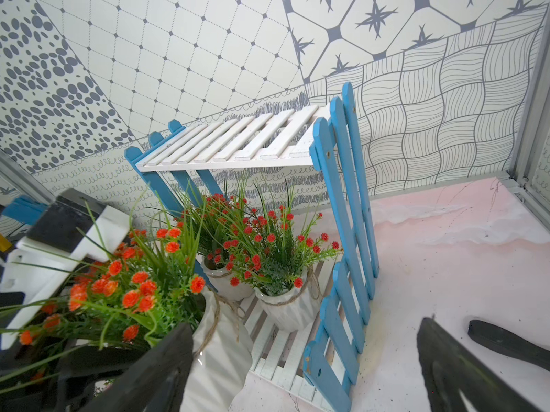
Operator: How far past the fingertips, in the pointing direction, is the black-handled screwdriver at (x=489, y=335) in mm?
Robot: 120 mm
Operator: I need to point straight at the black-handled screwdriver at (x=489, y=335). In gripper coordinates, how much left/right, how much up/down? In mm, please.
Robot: right 224 mm, down 169 mm
